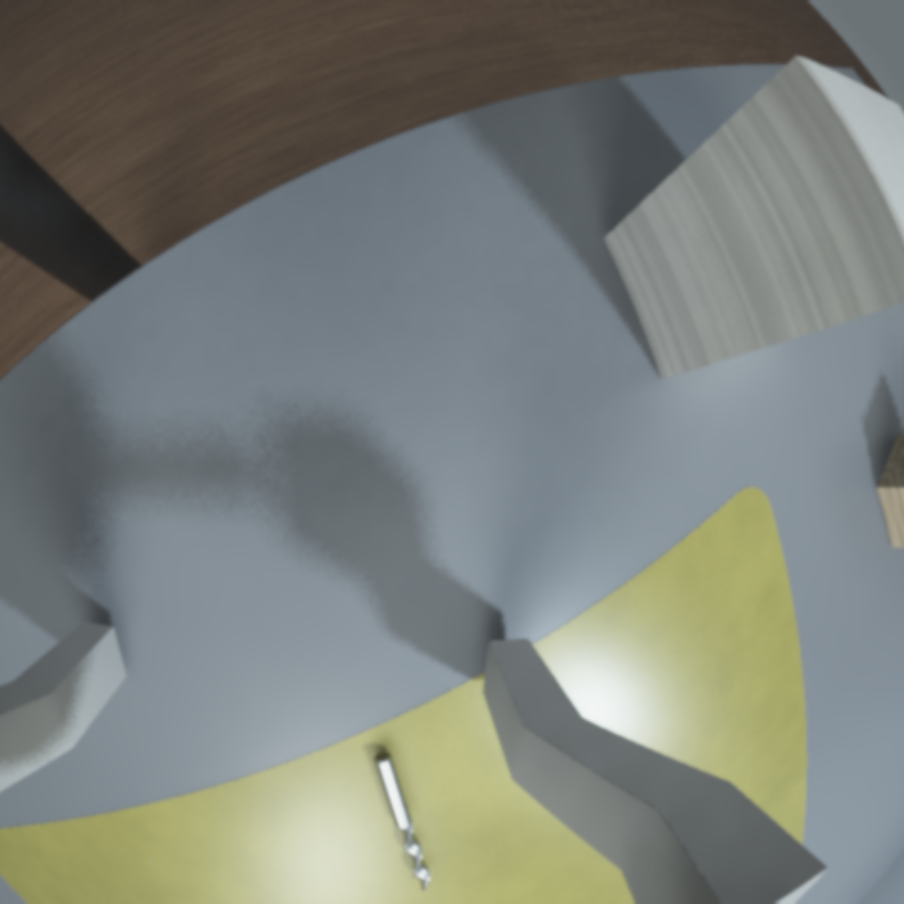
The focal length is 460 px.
- range to the drill bit from gripper tips (m): 0.052
- three-part TCP move to the box at pixel <788, 225> (m; use signs: + is right and down and forward): [0.094, -0.099, -0.033]
- distance, fingertips to the block at pixel <899, 490> (m): 0.233
- the point at <654, 281> z-depth (m): 0.099
- lateral and vertical TCP move to the point at <807, 426> (m; positive means right and down): [0.170, -0.057]
- the point at <209, 577> offset from fingertips (m; positive means right and down and forward): [-0.020, -0.021, 0.007]
- lateral correction for the point at <654, 281> (m; count right as positive): 0.091
- the point at <654, 281> up/down from approach axis (gripper frame) (m; use signs: + is down): -0.094
